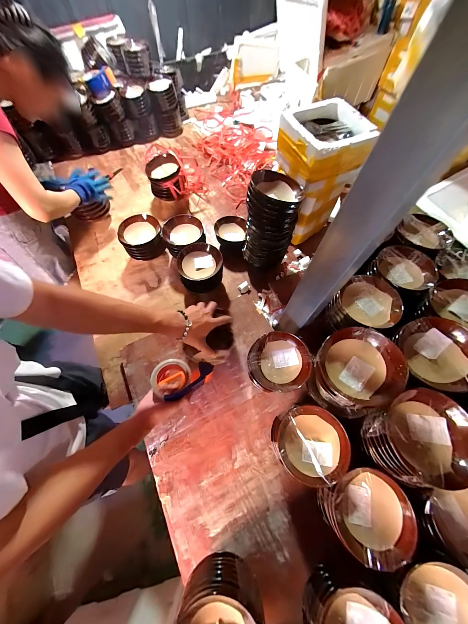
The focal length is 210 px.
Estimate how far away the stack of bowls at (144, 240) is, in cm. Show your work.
Endpoints: (118, 238), (163, 238)
Real size ≈ 18.6 cm
Apparent size = 163 - 118 = 45 px
Distance = focal length · real size / apparent size = 210 · 18.6 / 45 = 86.8 cm
